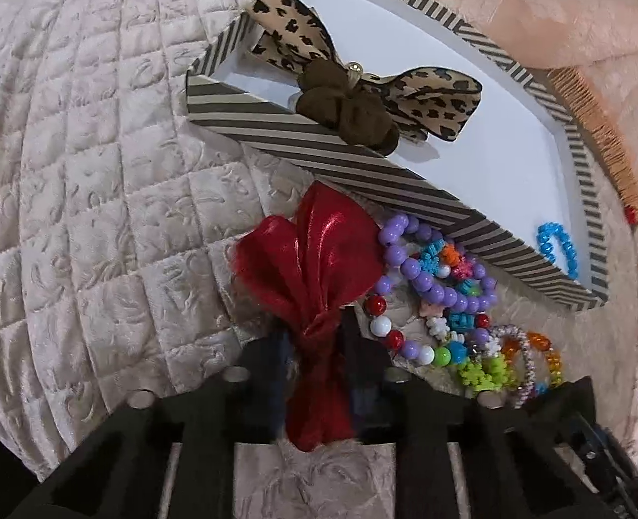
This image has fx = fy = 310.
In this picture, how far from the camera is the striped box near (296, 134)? 12.5 cm.
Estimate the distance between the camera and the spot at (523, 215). 20.5 cm.
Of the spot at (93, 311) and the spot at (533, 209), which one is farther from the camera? The spot at (533, 209).
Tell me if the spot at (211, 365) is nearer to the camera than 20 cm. Yes.
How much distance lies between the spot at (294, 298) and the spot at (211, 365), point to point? 4.4 cm.
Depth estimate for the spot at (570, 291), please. 17.1 cm.
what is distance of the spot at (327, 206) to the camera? 12.4 cm.
